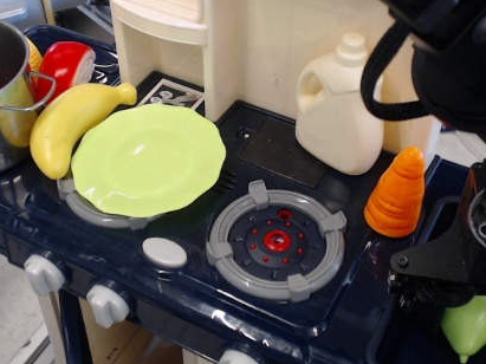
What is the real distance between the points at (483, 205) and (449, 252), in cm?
4.9
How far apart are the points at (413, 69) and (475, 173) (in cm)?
12.7
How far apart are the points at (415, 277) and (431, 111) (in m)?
0.16
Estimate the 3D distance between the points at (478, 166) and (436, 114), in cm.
13.6
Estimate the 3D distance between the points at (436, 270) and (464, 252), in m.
0.02
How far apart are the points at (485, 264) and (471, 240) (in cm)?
1.6
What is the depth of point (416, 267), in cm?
36.5
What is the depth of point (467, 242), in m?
0.36
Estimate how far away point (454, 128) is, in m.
0.22
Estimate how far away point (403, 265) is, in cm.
36.6
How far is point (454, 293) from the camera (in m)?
0.38
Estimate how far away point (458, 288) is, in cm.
37.6
